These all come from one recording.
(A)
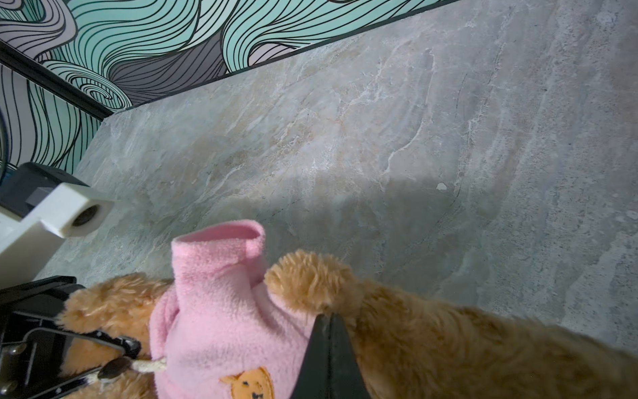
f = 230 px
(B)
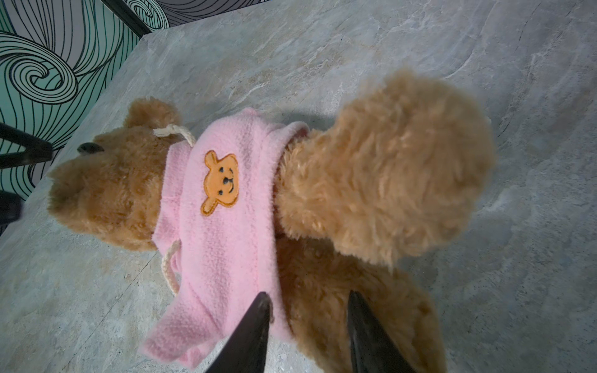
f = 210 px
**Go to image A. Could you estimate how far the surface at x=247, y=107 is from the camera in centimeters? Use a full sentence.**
Relative to the camera, the surface at x=247, y=107 sits at a depth of 38.6 cm.

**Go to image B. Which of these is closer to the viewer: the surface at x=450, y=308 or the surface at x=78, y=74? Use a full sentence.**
The surface at x=450, y=308 and the surface at x=78, y=74 differ in depth, and the closer of them is the surface at x=450, y=308.

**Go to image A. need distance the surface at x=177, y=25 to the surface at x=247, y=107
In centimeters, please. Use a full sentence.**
The Euclidean distance from the surface at x=177, y=25 to the surface at x=247, y=107 measures 21.5 cm.

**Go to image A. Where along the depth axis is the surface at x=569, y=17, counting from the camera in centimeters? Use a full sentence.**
The z-distance from the camera to the surface at x=569, y=17 is 22.0 cm.

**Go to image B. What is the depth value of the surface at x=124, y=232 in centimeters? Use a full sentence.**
The distance between the lens and the surface at x=124, y=232 is 16.5 cm.

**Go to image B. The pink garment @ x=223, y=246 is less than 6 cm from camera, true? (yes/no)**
No

